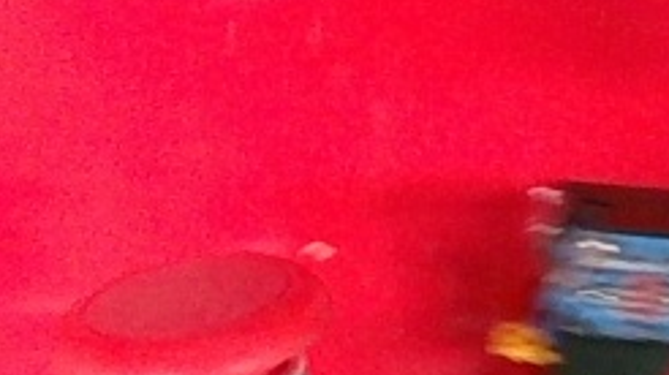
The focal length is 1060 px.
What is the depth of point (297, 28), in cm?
22.8
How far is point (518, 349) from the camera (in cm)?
24.1
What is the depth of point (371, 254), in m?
0.249
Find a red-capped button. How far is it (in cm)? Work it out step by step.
Pixel: (189, 332)
Opposite edges: (60, 367), (326, 300)
Apparent size = sqrt((326 - 60)**2 + (367 - 300)**2) = 274 px
True size ~ 3.7 cm
Depth = focal length * true size / apparent size = 1060 * 3.7 / 274 = 14.3 cm
